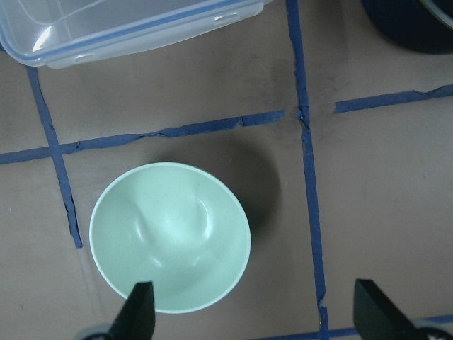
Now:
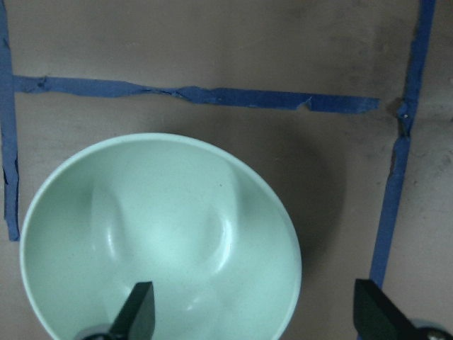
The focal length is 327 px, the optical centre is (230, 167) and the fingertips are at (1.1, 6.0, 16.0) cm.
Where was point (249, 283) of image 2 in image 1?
[228, 240]
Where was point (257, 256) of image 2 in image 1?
[229, 225]
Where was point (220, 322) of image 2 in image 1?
[216, 269]
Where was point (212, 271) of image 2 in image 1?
[206, 239]
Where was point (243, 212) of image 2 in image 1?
[216, 199]
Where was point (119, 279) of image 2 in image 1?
[150, 256]
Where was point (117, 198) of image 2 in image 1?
[137, 206]
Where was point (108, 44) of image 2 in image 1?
[112, 114]
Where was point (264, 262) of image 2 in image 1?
[233, 225]
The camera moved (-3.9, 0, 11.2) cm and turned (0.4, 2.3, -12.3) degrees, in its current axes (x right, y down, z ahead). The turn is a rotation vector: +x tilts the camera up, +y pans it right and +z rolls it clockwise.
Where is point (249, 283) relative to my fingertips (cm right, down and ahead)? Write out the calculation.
Same point in image 1: (228, 240)
Lens distortion: small
With the camera's turn undone = (228, 240) rotated by (-0.4, -2.3, 12.3) degrees = (199, 239)
Disparity in x = 199 - 249 = -50 px
Pixels from centre = 199 - 230 = -31 px
Depth = (focal length * move right - pixels from centre * move ahead) / disparity = (327 * (-3.9) - (-31) * 11.2) / (-50) = (-1275.3 - (-347.2)) / (-50) = -928.1 / (-50) = 18.6 cm
Right of the camera = (x - centre x) * depth / focal length = (249 - 230) * 18.6 / 327 = 1.1 cm
Down from the camera = (y - centre y) * depth / focal length = (283 - 167) * 18.6 / 327 = 6.6 cm
Offset = (right, down, depth) - fingertips = (1.1, 6.6, 18.6) - (1.1, 6.0, 16.0) = (0.0, 0.6, 2.6) cm
Is that point where the fingertips would close? no
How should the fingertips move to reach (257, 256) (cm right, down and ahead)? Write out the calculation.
Same point in image 1: (229, 225)
Lens distortion: small
With the camera's turn undone = (229, 225) rotated by (-0.4, -2.3, 12.3) degrees = (203, 224)
Disparity in x = 203 - 257 = -54 px
Pixels from centre = 203 - 230 = -27 px
Depth = (focal length * move right - pixels from centre * move ahead) / disparity = (327 * (-3.9) - (-27) * 11.2) / (-54) = (-1275.3 - (-302.4)) / (-54) = -972.9 / (-54) = 18.0 cm
Right of the camera = (x - centre x) * depth / focal length = (257 - 230) * 18.0 / 327 = 1.5 cm
Down from the camera = (y - centre y) * depth / focal length = (256 - 167) * 18.0 / 327 = 4.9 cm
Offset = (right, down, depth) - fingertips = (1.5, 4.9, 18.0) - (1.1, 6.0, 16.0) = (0.4, -1.1, 2.0) cm
Is that point where the fingertips would close? no
